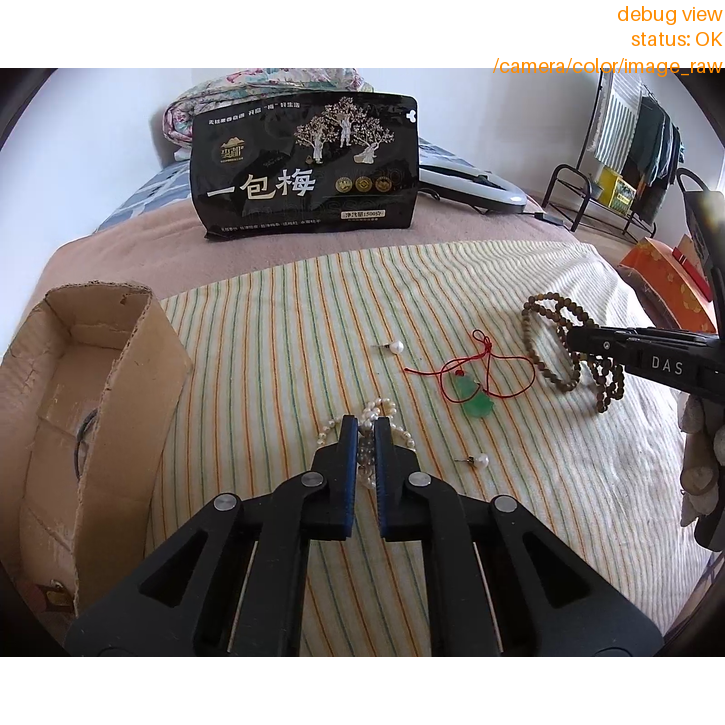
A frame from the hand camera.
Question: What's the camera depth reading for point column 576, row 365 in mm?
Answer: 172 mm

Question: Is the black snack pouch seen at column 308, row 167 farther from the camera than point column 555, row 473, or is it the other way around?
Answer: the black snack pouch seen at column 308, row 167

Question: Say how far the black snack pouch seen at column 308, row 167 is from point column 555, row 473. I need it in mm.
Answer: 324 mm

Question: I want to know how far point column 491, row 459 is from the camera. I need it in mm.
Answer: 136 mm

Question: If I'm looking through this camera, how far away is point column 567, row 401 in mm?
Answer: 159 mm

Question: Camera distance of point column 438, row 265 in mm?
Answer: 238 mm

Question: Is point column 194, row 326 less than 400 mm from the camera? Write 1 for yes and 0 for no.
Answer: 1

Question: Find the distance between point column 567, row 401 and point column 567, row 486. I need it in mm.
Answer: 63 mm

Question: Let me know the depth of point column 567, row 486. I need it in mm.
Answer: 123 mm

